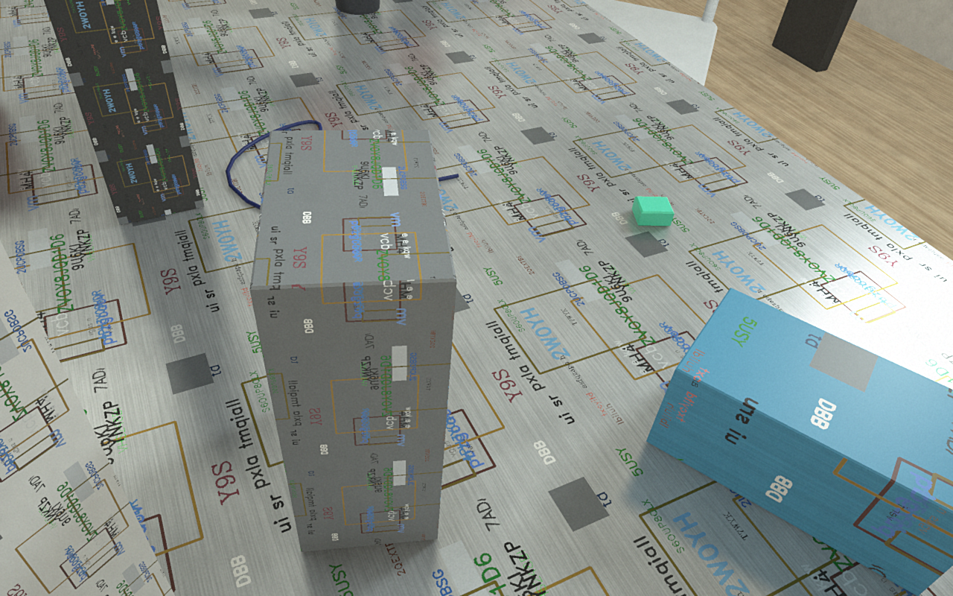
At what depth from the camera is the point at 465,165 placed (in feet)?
1.84

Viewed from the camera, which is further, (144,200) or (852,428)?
(144,200)

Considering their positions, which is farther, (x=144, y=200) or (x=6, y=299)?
(x=144, y=200)

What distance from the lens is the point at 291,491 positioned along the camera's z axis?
0.29 meters

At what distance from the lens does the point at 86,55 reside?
400 mm

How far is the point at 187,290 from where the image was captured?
0.44m

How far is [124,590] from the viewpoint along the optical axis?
0.24 metres

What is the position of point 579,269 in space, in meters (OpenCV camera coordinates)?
(0.069, -0.019, 0.479)

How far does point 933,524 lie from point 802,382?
0.08 meters

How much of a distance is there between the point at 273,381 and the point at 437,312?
6.1cm

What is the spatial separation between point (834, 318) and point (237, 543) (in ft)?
1.25

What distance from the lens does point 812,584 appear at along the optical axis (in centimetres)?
32.8

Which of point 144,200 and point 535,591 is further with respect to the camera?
point 144,200

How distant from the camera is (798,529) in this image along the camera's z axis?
1.142 ft

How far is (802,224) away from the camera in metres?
0.54

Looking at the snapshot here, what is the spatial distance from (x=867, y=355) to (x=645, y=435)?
117 mm

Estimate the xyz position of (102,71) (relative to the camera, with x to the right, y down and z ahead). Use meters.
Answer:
(-0.216, -0.130, 0.410)
